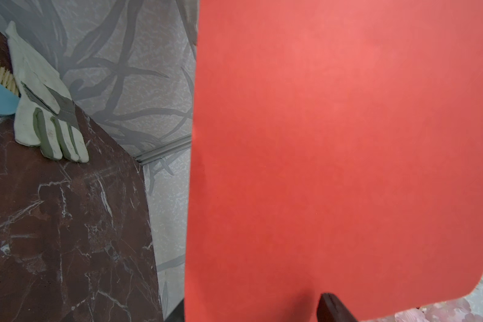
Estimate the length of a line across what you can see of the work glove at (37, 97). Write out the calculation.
Real size: about 25.3 cm
Opposite edges: (20, 36), (55, 159)
Size in the image = sqrt((55 - 20)^2 + (159 - 36)^2) = 128 px
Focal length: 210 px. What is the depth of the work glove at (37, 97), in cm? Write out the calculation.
Distance from the camera = focal length * real size / size in the image = 210 * 25.3 / 128 = 41.5 cm
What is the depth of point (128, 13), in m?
0.47
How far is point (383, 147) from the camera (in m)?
0.09
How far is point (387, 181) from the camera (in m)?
0.10
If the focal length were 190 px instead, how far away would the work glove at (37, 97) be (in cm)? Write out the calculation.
Distance from the camera = focal length * real size / size in the image = 190 * 25.3 / 128 = 37.6 cm
